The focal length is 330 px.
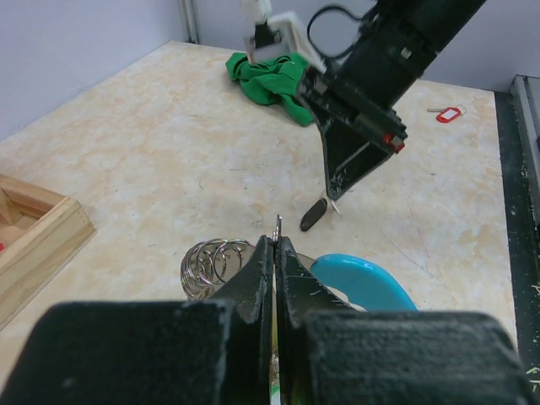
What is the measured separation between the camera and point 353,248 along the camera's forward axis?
355 mm

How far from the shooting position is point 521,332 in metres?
0.30

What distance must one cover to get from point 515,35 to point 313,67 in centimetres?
55.5

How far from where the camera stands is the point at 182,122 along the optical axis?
0.53 metres

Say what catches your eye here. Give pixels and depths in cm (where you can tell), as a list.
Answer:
- red-tagged key (446,112): 54.2 cm
- black-tagged key (314,215): 37.4 cm
- keyring (278,221)

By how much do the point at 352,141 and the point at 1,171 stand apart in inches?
18.65

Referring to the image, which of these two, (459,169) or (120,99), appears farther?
(120,99)

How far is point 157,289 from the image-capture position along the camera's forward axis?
322 millimetres

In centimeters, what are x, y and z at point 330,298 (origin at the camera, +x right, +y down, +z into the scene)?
(1.4, 2.4, 8.2)

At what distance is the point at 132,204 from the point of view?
0.40m

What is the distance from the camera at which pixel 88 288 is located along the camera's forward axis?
32.4cm

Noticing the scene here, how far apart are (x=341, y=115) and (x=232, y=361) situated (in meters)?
0.25

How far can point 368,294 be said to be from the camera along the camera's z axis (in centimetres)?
17.2

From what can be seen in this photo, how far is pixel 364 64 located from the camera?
255 millimetres

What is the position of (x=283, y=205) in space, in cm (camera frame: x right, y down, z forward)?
(1.2, 0.3, 40.0)

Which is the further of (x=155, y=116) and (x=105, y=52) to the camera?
(x=105, y=52)

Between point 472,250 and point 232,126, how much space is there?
37.1 centimetres

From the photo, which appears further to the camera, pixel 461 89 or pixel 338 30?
pixel 338 30
